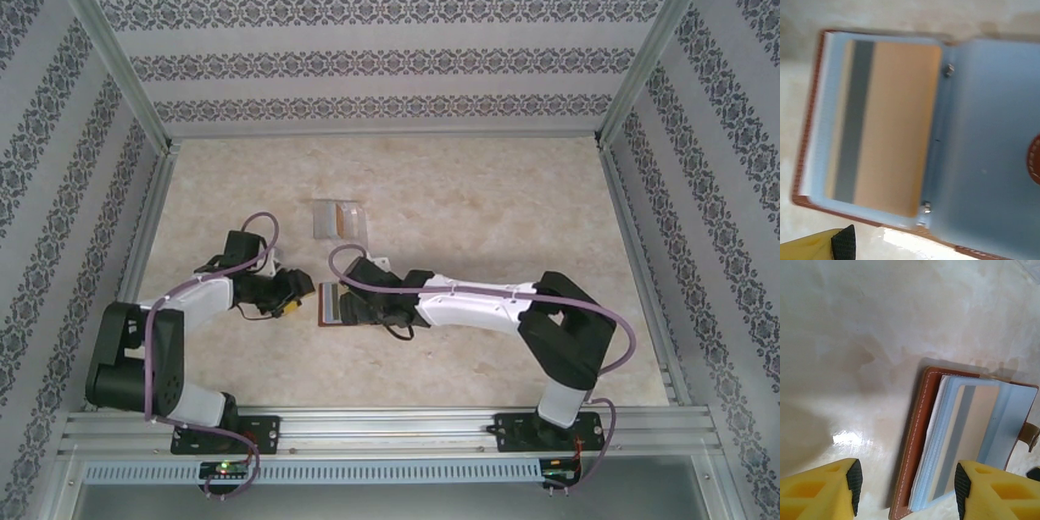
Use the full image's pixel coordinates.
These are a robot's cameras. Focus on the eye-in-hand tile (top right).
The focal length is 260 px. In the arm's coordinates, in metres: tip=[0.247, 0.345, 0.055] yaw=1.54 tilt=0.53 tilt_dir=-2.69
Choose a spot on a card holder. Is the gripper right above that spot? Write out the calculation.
Card holder: at (1015, 112)
Where the gripper would land: (965, 220)
Error right in the image ≈ 0.023 m
Error up in the image ≈ 0.048 m
Image right, in the arm's axes = (cos(yaw), sin(yaw)) = (cos(1.54), sin(1.54)) = (0.031, 1.000)
Image up, in the arm's axes = (-sin(yaw), cos(yaw)) = (-1.000, 0.031)
Move = error right * image right + error up * image up = 0.023 * (0.031, 1.000) + 0.048 * (-1.000, 0.031) = (-0.047, 0.024) m
Goal = tip + move = (0.247, 0.345) + (-0.047, 0.024) = (0.200, 0.369) m
Distance to move = sqrt((-0.047)^2 + 0.024^2) = 0.053 m
Lined up (within 0.02 m)? 0.053 >= 0.02, so no
